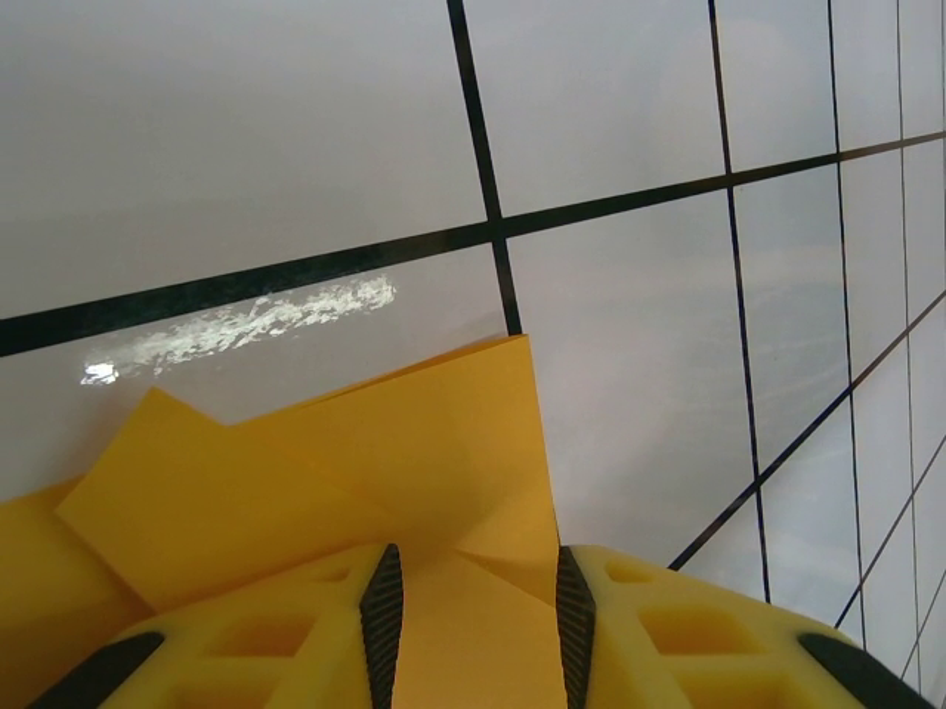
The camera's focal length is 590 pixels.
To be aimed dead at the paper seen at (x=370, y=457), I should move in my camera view up.
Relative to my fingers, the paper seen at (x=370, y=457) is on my left.
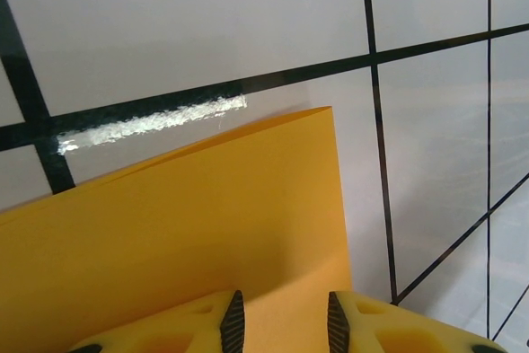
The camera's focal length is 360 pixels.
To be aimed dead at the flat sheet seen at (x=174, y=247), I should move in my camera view up.
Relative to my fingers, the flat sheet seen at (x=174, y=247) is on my left.
